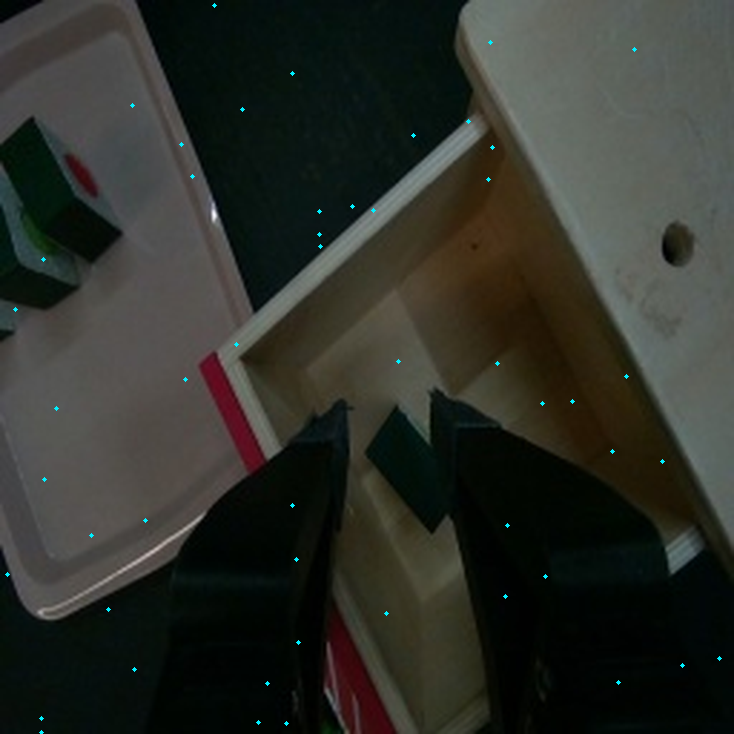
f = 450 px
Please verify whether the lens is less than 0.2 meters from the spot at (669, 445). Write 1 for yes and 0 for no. 1
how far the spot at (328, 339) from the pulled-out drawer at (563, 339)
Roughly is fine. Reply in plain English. Measured in 3D, the distance from the spot at (328, 339) to the pulled-out drawer at (563, 339) is 0.11 meters.
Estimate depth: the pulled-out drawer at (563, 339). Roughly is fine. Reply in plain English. In this image, the depth of the pulled-out drawer at (563, 339) is roughly 0.20 meters.
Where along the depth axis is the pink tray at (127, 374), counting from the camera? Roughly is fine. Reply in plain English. In camera coordinates, the pink tray at (127, 374) has a depth of 0.23 meters.
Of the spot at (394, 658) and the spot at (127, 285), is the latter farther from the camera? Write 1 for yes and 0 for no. 1
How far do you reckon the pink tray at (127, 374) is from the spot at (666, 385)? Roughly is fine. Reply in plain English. The pink tray at (127, 374) and the spot at (666, 385) sit about 0.23 meters from each other.
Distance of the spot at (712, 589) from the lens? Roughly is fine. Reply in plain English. In camera coordinates, the spot at (712, 589) has a depth of 0.21 meters.
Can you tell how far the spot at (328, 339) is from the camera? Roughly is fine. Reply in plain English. The scene depth at the spot at (328, 339) is 0.21 meters.
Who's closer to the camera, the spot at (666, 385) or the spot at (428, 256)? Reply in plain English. Of the two, the spot at (666, 385) and the spot at (428, 256), the one nearest the camera is the spot at (666, 385).
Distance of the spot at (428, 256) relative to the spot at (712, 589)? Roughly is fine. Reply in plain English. As the crow flies, the spot at (712, 589) to the spot at (428, 256) is 0.17 meters.
